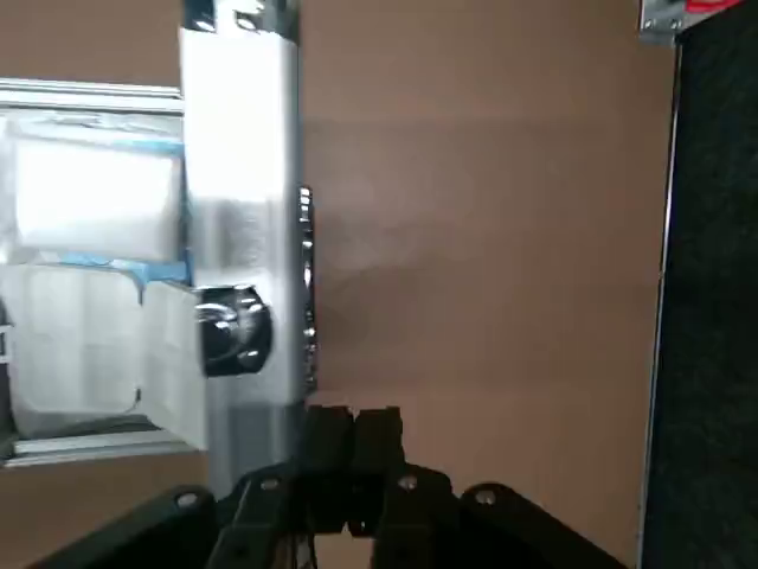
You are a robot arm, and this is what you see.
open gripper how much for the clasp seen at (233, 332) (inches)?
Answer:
Approx. 1.0 inches.
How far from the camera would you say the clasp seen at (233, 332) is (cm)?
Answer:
Approx. 16.3 centimeters.
